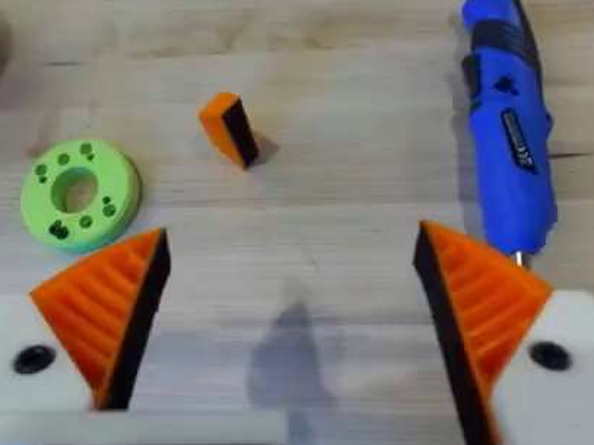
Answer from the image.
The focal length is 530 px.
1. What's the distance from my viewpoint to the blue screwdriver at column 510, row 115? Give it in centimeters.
36.7 cm
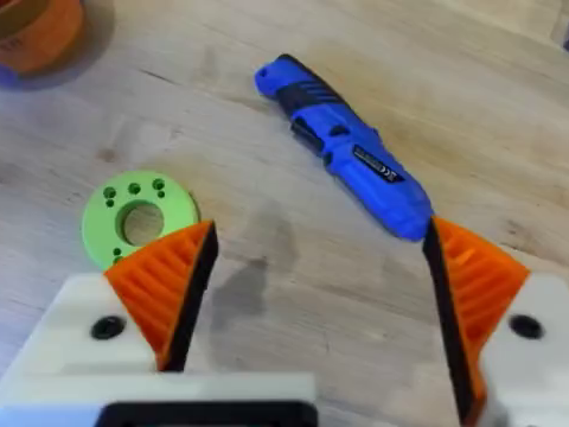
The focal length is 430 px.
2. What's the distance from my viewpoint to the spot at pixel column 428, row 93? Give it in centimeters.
42.4 cm
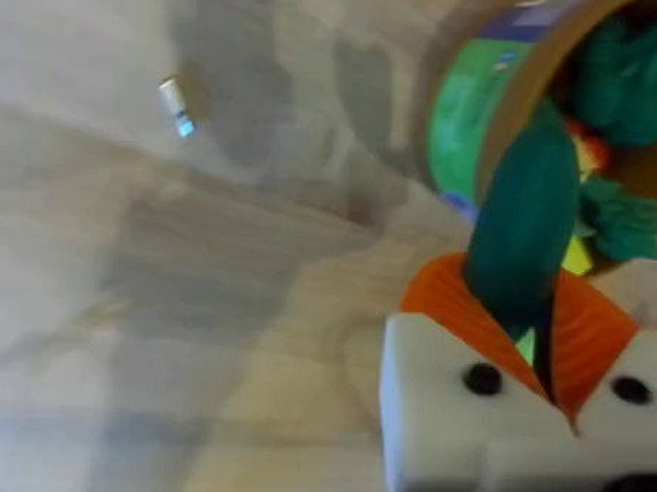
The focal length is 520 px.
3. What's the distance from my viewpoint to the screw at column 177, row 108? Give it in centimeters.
25.1 cm
